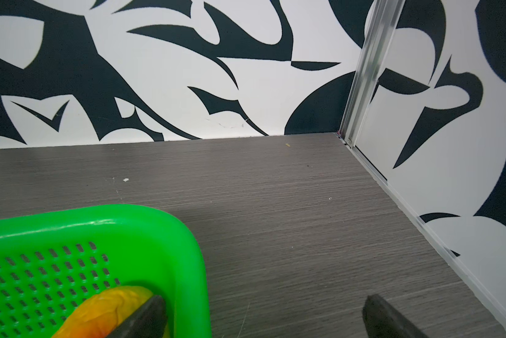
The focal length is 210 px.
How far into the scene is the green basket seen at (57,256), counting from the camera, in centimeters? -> roughly 14.1 centimeters
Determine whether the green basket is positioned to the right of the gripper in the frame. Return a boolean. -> false
